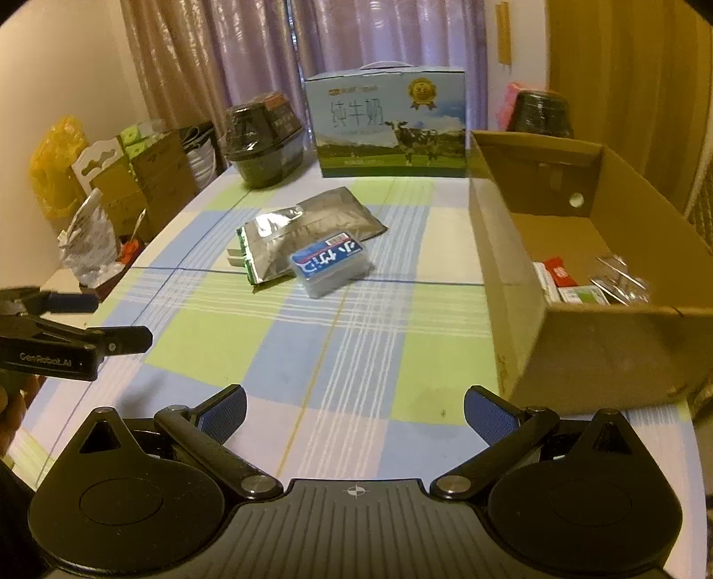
Which direction, right or left, gets the blue label over to the small red packet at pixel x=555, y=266? right
Could you check if the cardboard box at pixel x=570, y=200 is to the left or right of the blue label in this image? right
